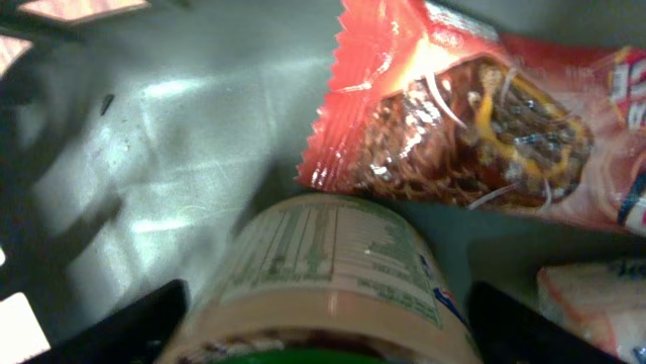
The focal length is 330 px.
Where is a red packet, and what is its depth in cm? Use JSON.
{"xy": [478, 117], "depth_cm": 7.5}
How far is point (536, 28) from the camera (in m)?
0.081
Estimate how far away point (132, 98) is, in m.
0.095
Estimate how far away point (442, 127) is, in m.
0.077
